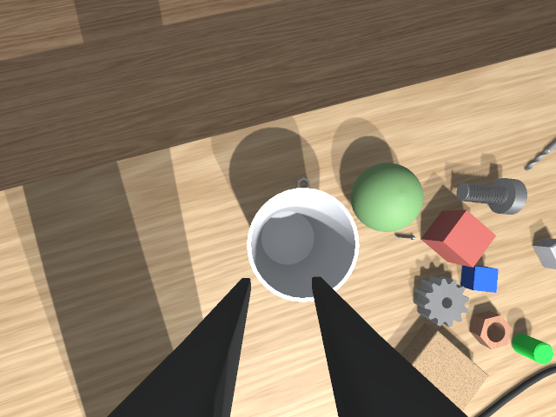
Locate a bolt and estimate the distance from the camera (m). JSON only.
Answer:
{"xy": [406, 236], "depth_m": 0.349}

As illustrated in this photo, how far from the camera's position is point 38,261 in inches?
12.24

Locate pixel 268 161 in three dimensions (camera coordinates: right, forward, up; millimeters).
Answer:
(-10, 338, 49)

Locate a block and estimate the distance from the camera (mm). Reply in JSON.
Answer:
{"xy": [459, 237], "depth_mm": 317}

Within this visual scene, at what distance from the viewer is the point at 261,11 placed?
3.309ft

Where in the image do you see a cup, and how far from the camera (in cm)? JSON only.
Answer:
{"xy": [302, 243], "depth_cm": 33.6}

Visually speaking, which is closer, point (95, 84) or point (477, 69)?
point (477, 69)

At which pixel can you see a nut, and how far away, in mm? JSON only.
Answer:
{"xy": [304, 180], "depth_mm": 335}

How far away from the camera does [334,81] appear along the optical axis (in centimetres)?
102.8

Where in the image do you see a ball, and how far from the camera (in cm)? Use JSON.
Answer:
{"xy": [387, 197], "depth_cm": 28.5}

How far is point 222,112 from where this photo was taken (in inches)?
38.80

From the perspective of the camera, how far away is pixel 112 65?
95.4cm

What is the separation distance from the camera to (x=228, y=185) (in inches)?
13.12

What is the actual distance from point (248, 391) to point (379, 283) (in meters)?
0.174

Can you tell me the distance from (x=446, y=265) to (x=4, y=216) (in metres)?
0.448

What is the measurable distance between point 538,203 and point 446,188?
0.112 metres

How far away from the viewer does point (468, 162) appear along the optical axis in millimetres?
364

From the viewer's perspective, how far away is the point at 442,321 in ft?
1.087

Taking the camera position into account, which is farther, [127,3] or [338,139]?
[127,3]

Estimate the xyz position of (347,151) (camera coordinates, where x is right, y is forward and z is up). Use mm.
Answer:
(74, 348, 61)

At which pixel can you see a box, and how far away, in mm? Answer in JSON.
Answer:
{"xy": [445, 366], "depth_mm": 327}

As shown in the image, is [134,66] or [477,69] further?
[134,66]

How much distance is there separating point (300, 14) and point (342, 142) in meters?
0.862
